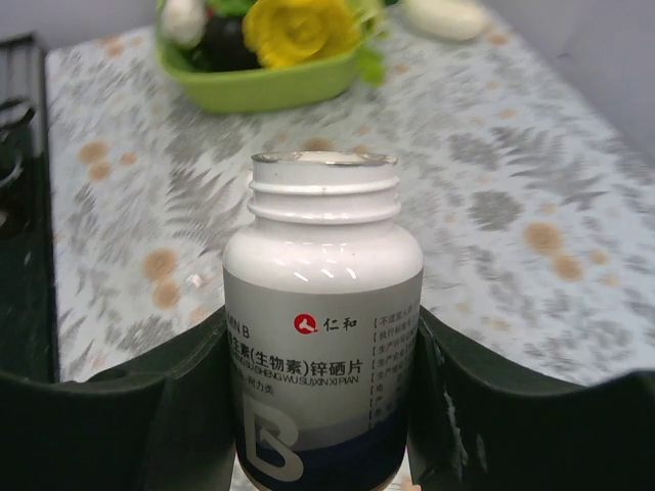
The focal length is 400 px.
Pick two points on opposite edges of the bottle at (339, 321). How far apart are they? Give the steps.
Physical size ≈ 4.5 cm
Edges: (227, 321), (417, 321)
Size in the image = 417 − 227 = 190 px
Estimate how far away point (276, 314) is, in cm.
8.3
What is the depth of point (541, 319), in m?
0.39
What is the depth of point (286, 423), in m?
0.09
